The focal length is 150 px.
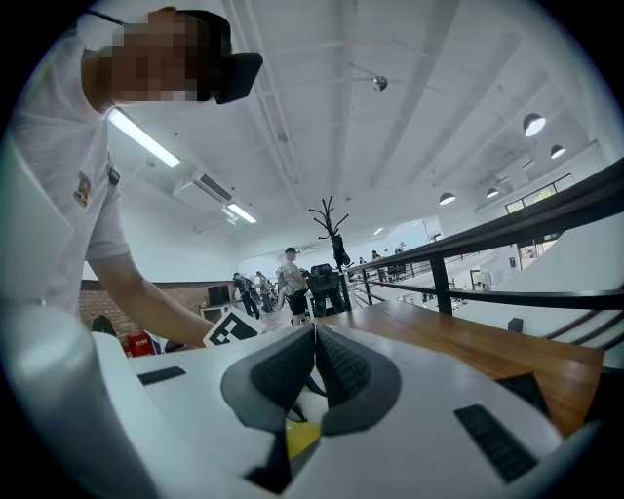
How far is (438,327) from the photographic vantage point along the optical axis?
42.4 cm

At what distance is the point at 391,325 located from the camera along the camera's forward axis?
0.615m

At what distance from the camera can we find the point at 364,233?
17.033 feet

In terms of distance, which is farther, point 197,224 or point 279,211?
point 279,211

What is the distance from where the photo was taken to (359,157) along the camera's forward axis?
140.04 inches

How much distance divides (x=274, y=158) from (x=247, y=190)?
1369 mm

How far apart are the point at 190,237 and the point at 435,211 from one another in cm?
868.8

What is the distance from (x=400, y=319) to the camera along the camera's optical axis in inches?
25.37

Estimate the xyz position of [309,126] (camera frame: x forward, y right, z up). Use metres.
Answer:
(2.412, -0.072, 2.478)

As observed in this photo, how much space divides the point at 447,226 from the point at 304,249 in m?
5.925

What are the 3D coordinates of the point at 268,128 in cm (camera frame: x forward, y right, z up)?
(209.1, -78.7, 216.0)

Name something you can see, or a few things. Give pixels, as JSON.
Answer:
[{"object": "wooden table", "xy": [487, 346]}]

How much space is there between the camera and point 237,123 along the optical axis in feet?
6.260

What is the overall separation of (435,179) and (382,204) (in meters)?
2.429

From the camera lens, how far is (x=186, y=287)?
302.5 cm

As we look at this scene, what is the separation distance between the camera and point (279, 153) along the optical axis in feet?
8.922

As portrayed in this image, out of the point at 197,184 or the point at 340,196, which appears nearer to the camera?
the point at 197,184

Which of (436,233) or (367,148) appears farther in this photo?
(436,233)
